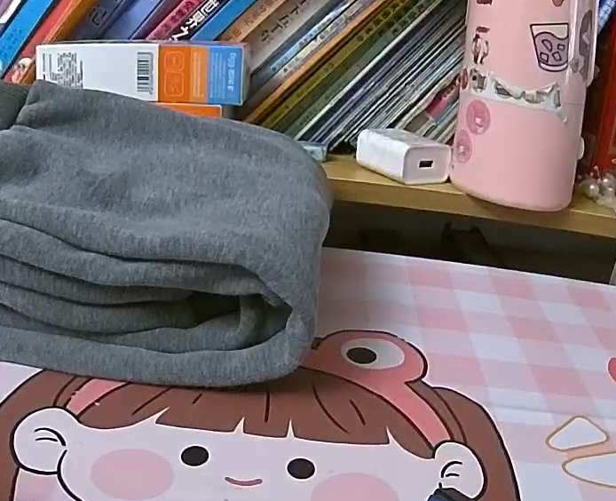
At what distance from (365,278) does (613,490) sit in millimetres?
192

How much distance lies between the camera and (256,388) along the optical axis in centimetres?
26.1

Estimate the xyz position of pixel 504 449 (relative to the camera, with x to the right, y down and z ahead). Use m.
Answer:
(0.077, 0.073, 0.237)

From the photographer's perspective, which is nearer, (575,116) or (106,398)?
(106,398)

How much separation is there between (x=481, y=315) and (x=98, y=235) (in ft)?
0.672

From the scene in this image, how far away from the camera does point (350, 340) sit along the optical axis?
0.307m

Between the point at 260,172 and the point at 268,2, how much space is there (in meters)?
0.207

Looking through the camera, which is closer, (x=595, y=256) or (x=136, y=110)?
(x=136, y=110)

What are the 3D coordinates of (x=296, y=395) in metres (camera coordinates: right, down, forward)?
(-0.004, 0.057, 0.259)

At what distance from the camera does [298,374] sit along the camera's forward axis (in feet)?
0.901

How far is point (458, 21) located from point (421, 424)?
12.32 inches

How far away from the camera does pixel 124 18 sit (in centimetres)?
46.9

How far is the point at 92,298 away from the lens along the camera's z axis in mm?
253

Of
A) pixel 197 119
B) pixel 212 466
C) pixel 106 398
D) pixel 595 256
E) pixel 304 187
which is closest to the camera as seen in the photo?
pixel 212 466

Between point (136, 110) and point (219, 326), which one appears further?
point (136, 110)

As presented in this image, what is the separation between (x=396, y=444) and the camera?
0.772ft

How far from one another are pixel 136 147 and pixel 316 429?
0.169 m

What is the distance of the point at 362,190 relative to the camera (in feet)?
1.402

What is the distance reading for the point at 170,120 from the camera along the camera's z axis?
33.3 cm

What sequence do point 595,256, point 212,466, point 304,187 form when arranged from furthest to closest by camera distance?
1. point 595,256
2. point 304,187
3. point 212,466

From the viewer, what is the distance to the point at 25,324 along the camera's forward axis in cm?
26.6

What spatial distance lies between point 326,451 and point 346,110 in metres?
0.299

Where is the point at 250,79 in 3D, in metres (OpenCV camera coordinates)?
(-0.039, -0.124, 0.469)
